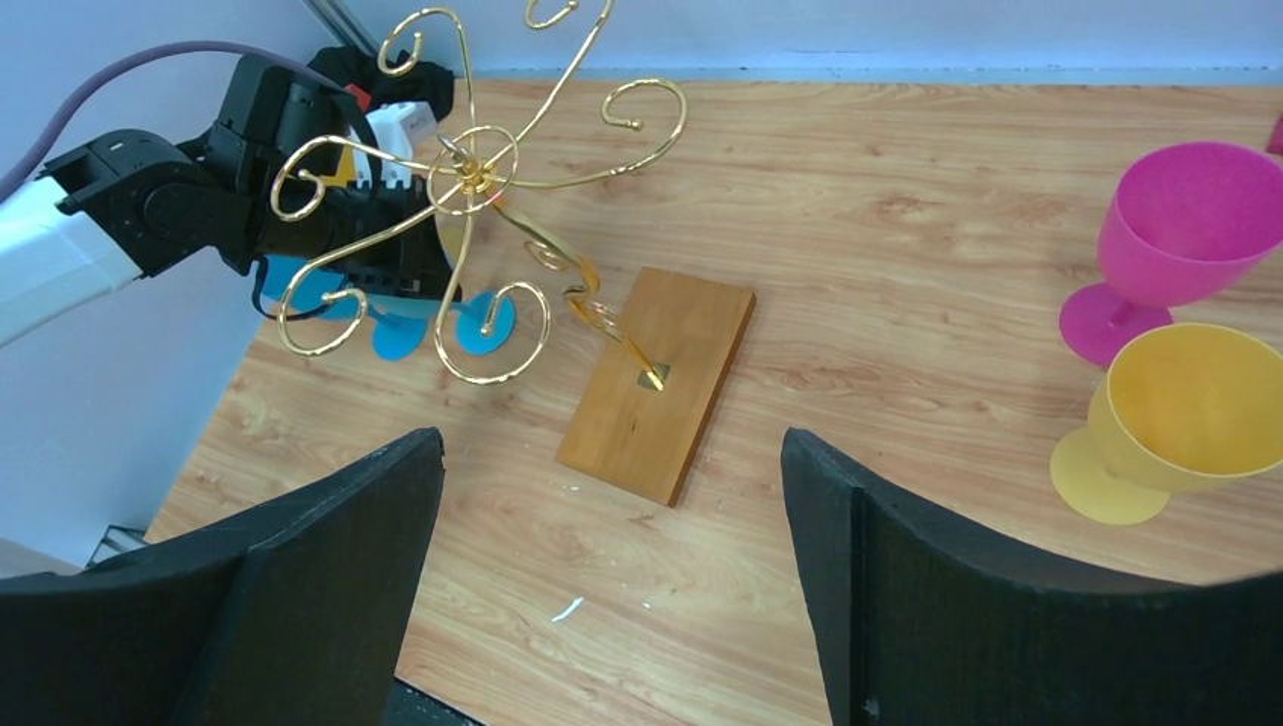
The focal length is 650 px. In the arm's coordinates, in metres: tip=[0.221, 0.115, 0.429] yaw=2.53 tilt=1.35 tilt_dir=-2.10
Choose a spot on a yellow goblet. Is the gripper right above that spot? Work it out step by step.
Yellow goblet: at (1182, 434)
Spot straight below the gripper: (800, 619)
Error right in the image ≈ 0.247 m
Error up in the image ≈ 0.090 m
Image right, in the arm's axes = (cos(yaw), sin(yaw)) = (cos(2.53), sin(2.53)) = (-0.819, 0.574)
Image up, in the arm's axes = (-sin(yaw), cos(yaw)) = (-0.574, -0.819)
Move = error right × image right + error up × image up = 0.247 × (-0.819, 0.574) + 0.090 × (-0.574, -0.819) = (-0.254, 0.068) m
New position = tip + move = (0.221, 0.115) + (-0.254, 0.068) = (-0.033, 0.183) m
Length of the move = √((-0.254)² + 0.068²) = 0.263 m
Lined up (within 0.02 m)? 0.263 ≥ 0.02, so no
